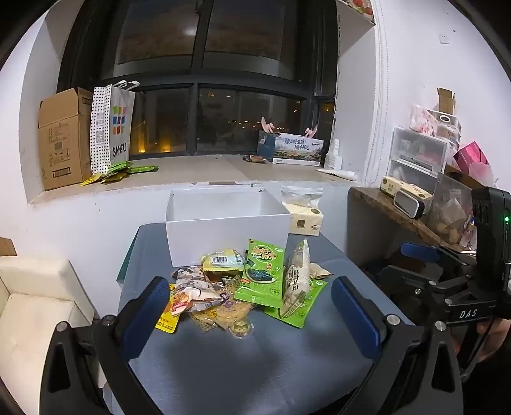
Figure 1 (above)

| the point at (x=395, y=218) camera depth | 0.577 m. |
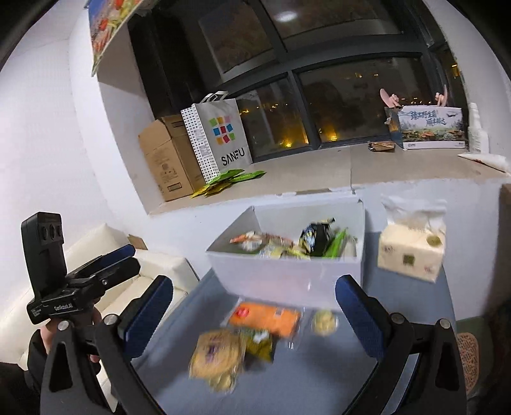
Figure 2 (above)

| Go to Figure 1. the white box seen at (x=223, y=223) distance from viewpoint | 0.410 m. |
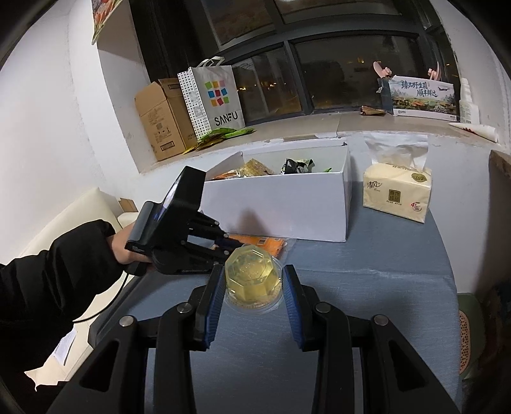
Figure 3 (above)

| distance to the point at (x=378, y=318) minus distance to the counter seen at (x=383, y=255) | -0.179 m. |
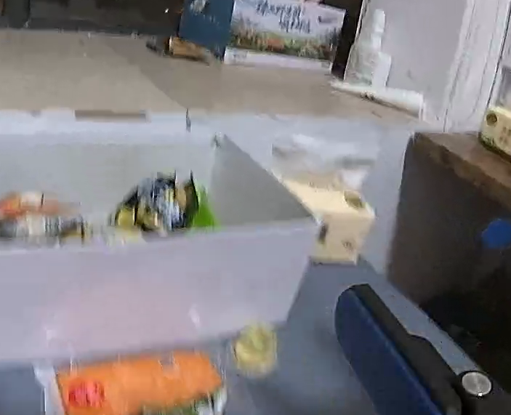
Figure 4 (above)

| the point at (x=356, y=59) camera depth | 0.934 m. |
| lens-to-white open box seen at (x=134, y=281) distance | 0.308 m. |
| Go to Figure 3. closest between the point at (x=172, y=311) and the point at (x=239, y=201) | The point at (x=172, y=311). |
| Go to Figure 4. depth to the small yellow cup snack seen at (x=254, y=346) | 0.375 m. |
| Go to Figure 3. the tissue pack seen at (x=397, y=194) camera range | 0.275 m. |
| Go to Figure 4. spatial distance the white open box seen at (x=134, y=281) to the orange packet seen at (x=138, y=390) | 0.085 m. |
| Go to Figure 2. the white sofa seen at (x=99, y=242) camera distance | 0.986 m. |
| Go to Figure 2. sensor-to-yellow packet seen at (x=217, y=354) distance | 0.240 m. |
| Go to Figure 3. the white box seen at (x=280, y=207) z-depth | 0.307 m. |
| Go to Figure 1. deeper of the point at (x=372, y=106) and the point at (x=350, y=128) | The point at (x=350, y=128). |
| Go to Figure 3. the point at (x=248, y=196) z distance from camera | 0.325 m. |
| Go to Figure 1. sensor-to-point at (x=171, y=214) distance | 0.510 m. |
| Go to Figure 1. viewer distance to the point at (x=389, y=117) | 0.653 m. |
